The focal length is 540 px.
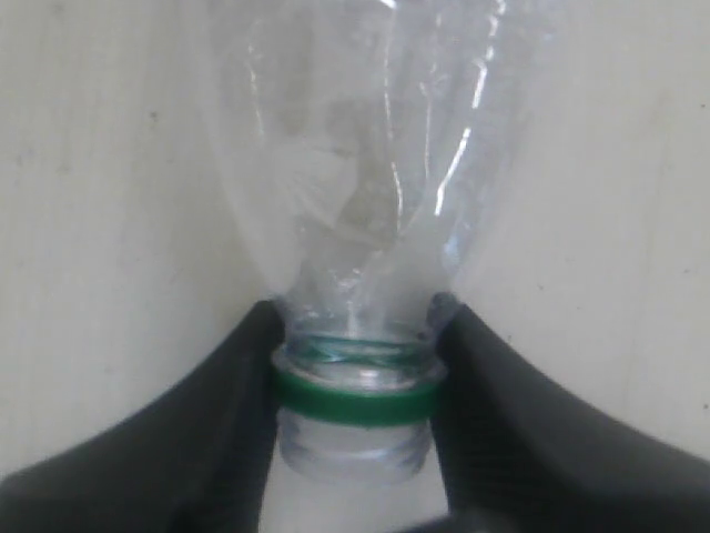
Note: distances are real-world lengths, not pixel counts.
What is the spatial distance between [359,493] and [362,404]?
5.1cm

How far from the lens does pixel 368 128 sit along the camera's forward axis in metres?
0.13

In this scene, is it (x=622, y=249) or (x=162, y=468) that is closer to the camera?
(x=162, y=468)

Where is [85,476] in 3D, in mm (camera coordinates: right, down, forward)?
(-31, 27, 64)

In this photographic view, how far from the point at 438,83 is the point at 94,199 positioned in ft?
0.30

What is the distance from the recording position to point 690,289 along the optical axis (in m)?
0.14

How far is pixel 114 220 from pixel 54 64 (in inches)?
1.60

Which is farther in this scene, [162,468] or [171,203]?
[171,203]

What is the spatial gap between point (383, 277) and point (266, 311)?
0.03 meters

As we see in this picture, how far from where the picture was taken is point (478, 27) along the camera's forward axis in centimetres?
13.6

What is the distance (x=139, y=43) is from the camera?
0.14 metres

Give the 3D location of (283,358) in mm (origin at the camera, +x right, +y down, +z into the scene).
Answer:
(-14, 24, 112)

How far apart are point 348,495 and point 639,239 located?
0.10 metres

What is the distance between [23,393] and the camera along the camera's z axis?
0.454 feet

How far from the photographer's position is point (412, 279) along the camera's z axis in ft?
0.44

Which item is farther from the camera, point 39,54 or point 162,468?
point 39,54

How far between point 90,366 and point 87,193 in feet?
0.14

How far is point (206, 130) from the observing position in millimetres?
138

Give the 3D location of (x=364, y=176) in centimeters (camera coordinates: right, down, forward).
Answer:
(0.3, -1.6, 13.5)

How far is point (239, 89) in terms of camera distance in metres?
0.14

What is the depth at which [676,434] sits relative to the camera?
139 mm
